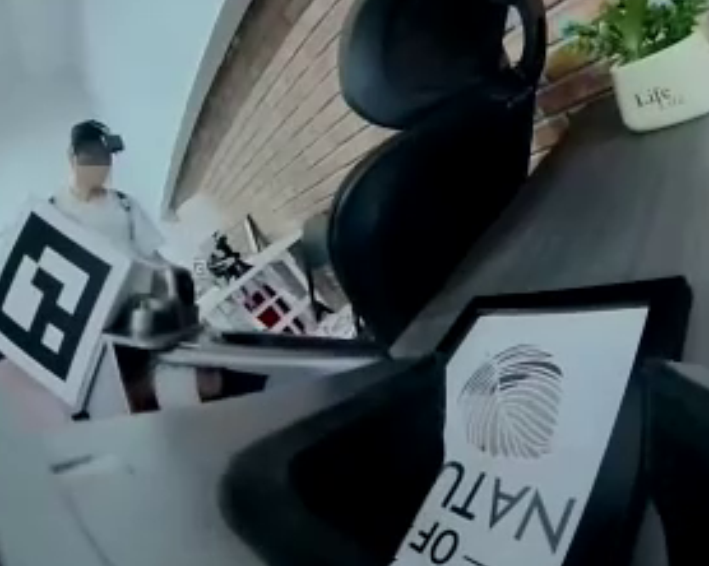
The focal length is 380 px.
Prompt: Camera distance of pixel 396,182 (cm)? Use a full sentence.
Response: The picture puts pixel 396,182 at a depth of 30.2 cm.

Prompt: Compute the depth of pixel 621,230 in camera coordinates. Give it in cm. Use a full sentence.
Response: Pixel 621,230 sits 21.9 cm from the camera.

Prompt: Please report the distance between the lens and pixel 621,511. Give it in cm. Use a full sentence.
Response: Measured from the camera, pixel 621,511 is 10.4 cm away.

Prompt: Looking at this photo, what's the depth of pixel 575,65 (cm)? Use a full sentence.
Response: The depth at pixel 575,65 is 49.9 cm.

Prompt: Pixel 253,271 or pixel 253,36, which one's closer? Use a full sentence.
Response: Comparing pixel 253,36 and pixel 253,271, the smaller distance from the camera belongs to pixel 253,36.

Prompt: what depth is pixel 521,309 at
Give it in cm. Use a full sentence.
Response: The distance between the lens and pixel 521,309 is 22.6 cm.

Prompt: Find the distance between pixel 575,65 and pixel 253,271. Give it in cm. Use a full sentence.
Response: As the crow flies, pixel 575,65 to pixel 253,271 is 143.9 cm.

